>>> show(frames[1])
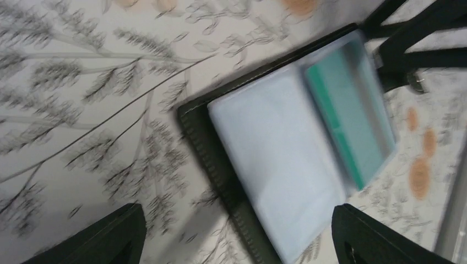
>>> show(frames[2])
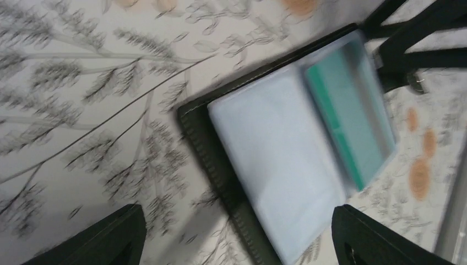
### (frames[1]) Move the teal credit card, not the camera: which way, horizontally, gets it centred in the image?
Left.

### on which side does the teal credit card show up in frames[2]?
Right.

